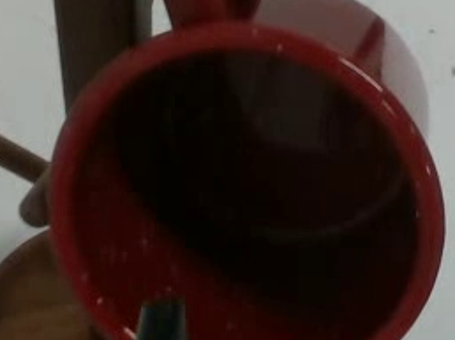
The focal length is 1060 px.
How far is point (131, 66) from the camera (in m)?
0.24
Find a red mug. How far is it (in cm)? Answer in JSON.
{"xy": [244, 173], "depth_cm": 33.8}
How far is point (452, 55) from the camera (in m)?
0.60
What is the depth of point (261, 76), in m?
0.32
